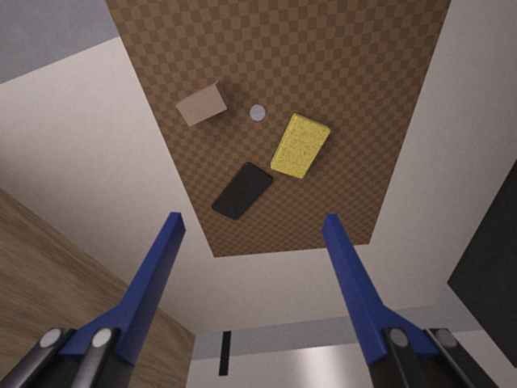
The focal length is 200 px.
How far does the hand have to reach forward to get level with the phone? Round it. The along-axis distance from the fingertips to the phone works out to 25 cm.
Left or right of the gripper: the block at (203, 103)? To center on the block at (203, 103), the arm must translate left.
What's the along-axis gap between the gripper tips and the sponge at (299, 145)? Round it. The forward offset of the sponge at (299, 145) from the gripper's fingertips along the approach axis is 24 cm.
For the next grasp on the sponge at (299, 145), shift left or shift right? Compared with the jaws, the sponge at (299, 145) is off to the right.
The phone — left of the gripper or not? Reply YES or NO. YES.
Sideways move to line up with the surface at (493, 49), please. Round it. The side offset from the fingertips to the surface at (493, 49) works out to 34 cm right.
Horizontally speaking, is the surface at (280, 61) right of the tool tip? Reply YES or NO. YES.
